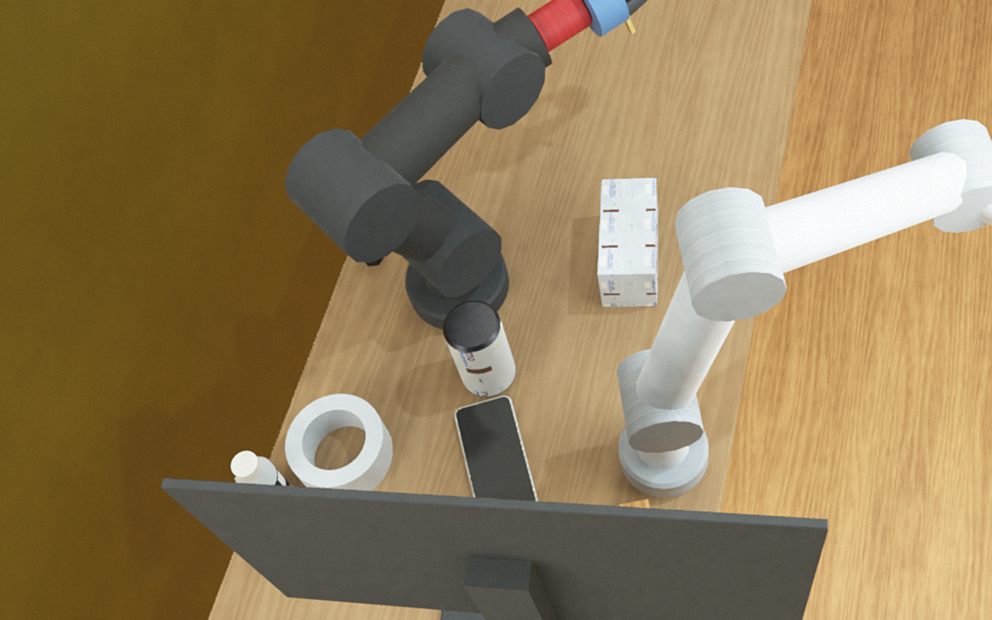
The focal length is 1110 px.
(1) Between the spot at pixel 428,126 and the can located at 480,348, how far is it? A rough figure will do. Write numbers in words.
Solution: Twenty-five centimetres
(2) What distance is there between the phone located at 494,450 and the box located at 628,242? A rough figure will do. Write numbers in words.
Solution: Twenty-nine centimetres
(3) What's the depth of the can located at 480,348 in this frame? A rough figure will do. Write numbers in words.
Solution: One hundred twenty-three centimetres
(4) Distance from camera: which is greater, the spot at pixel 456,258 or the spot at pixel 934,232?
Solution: The spot at pixel 934,232
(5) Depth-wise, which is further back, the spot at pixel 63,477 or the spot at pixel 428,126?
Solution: The spot at pixel 63,477
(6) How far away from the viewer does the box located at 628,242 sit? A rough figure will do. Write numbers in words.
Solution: One hundred thirty-two centimetres
